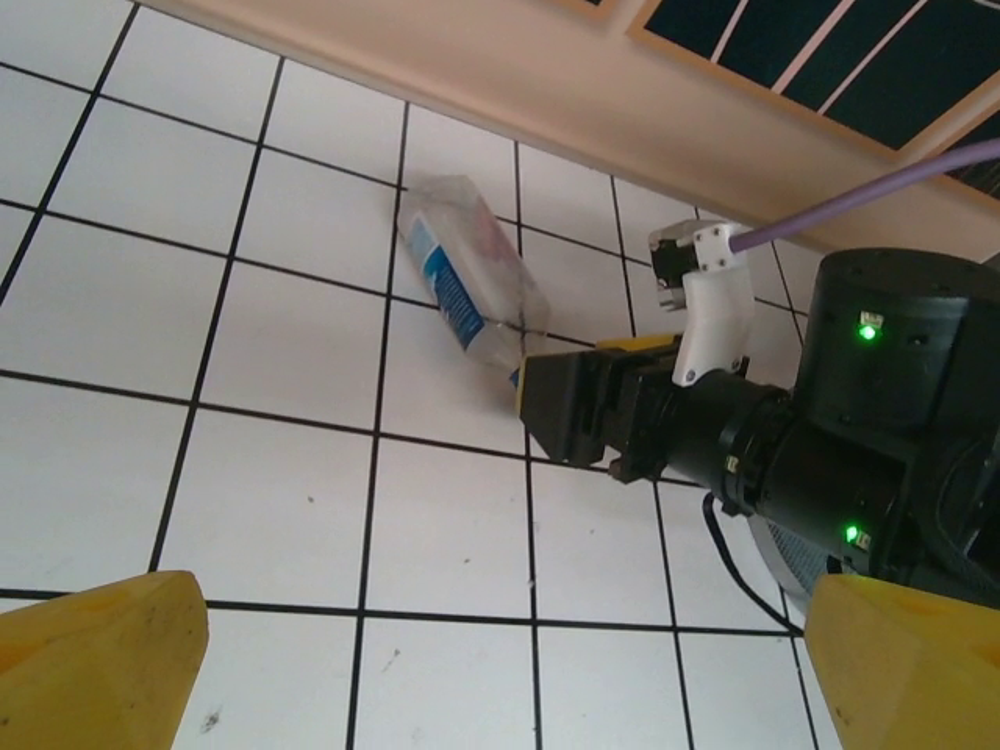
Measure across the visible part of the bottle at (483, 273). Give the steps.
Actual size ≈ 6.1 cm
Opposite edges: (436, 302), (516, 253)
Size in the image = √((516 - 436)² + (302 - 253)²) = 94 px
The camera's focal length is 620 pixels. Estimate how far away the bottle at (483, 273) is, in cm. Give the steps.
Distance from the camera = focal length × actual size / size in the image = 620 × 6.1 / 94 = 40.2 cm
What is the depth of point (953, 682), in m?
0.066
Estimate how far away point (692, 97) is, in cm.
55.5
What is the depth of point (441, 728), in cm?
30.6
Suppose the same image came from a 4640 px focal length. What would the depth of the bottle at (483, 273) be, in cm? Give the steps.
Distance from the camera = focal length × actual size / size in the image = 4640 × 6.1 / 94 = 301.1 cm
